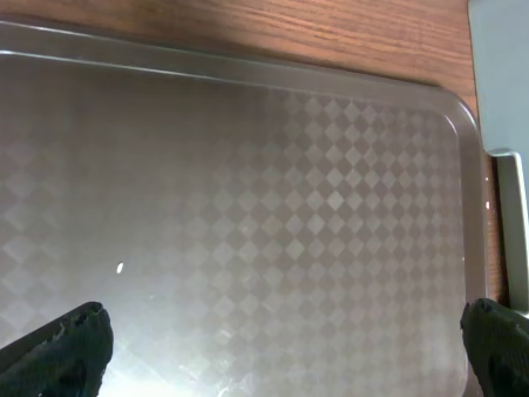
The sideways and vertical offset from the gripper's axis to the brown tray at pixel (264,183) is 1.4 centimeters to the left and 4.6 centimeters down.
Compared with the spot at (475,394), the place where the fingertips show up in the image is higher.
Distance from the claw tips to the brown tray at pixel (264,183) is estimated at 18.2 centimeters.
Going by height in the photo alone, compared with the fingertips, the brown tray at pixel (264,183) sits higher.
